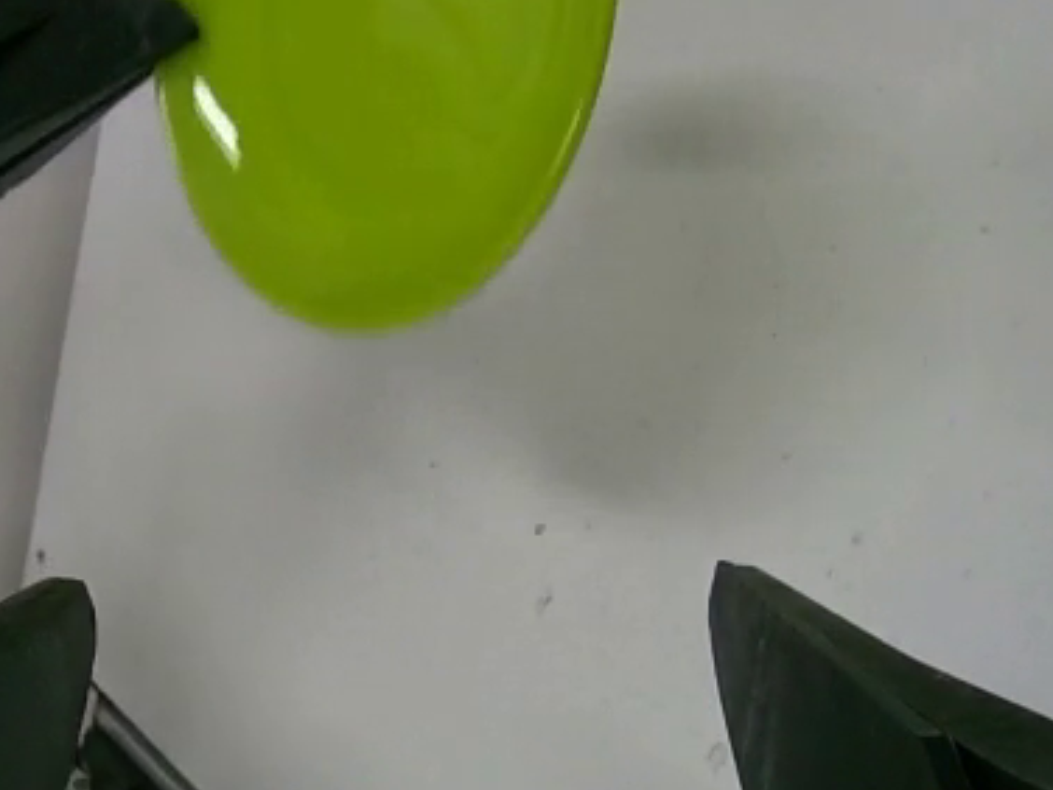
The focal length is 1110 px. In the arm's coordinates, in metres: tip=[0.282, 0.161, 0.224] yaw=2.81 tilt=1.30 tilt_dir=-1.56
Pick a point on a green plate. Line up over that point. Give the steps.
Green plate: pixel (396, 26)
Going straight down, the gripper lands at: (1044, 654)
Offset right in the picture ≈ -0.051 m
Offset up in the picture ≈ 0.135 m
Picture right, in the arm's axes = (cos(yaw), sin(yaw)) = (cos(2.81), sin(2.81)) = (-0.946, 0.326)
Picture up, in the arm's axes = (-sin(yaw), cos(yaw)) = (-0.326, -0.946)
Move = offset right × picture right + offset up × picture up = -0.051 × (-0.946, 0.326) + 0.135 × (-0.326, -0.946) = (0.004, -0.144) m
Goal = tip + move = (0.282, 0.161) + (0.004, -0.144) = (0.286, 0.017) m
Distance to move = √(0.004² + (-0.144)²) = 0.144 m
Lined up before moving (within 0.02 m)? 0.144 ≥ 0.02, so no
